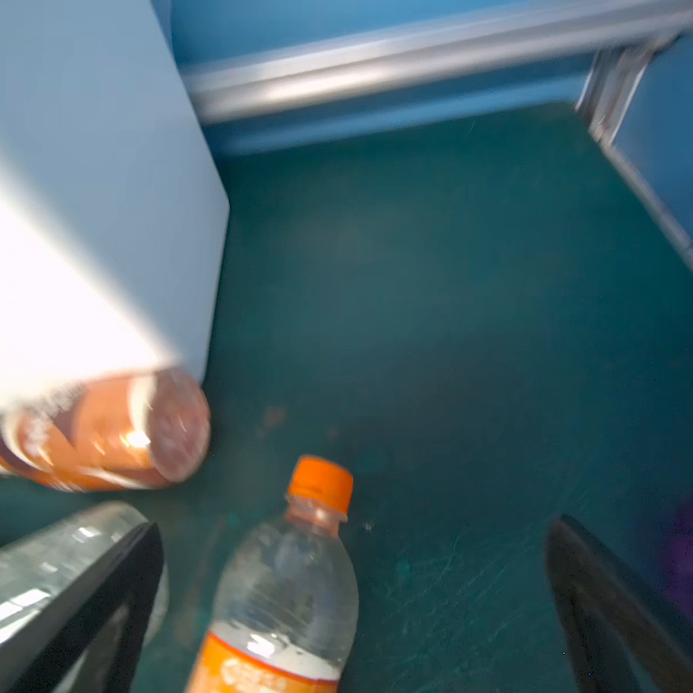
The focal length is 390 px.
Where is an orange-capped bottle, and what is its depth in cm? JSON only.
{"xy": [279, 636], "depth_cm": 14.7}
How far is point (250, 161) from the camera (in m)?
0.412
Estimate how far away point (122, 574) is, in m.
0.081
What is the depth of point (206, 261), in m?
0.299
